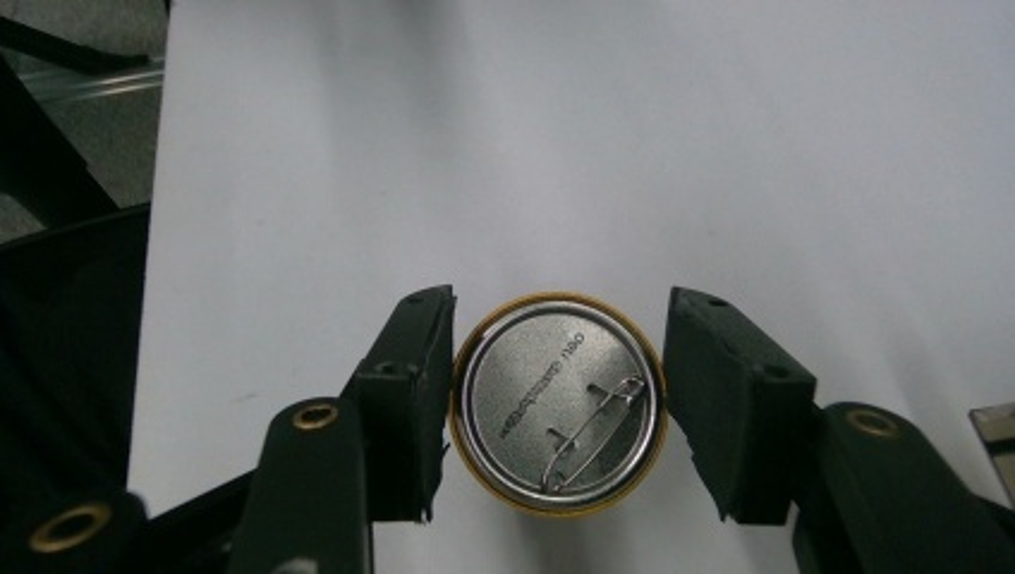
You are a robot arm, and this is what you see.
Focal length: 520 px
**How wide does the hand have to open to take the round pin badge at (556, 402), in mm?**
Around 34 millimeters.

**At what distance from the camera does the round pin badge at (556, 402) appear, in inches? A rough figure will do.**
Around 3 inches.

